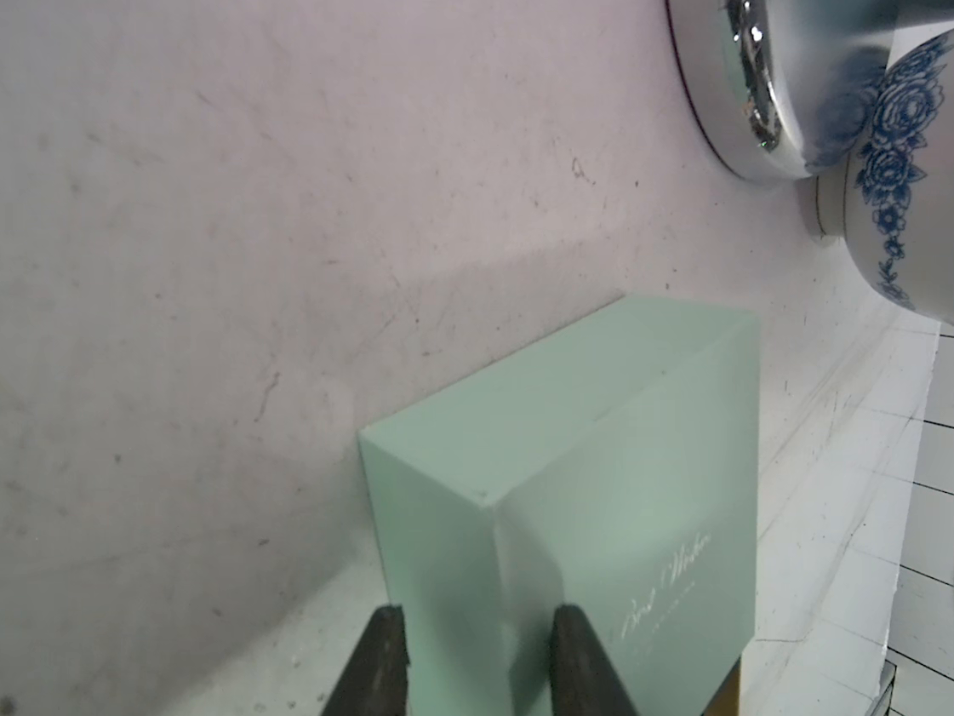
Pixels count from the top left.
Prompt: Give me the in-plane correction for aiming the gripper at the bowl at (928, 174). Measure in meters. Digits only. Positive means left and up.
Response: -0.170, +0.035

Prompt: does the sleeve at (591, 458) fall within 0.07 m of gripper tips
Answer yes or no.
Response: Yes.

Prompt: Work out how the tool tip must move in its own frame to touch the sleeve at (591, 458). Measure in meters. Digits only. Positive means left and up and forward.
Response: -0.024, +0.024, +0.011

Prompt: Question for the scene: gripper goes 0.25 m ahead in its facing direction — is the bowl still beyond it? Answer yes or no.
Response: No.

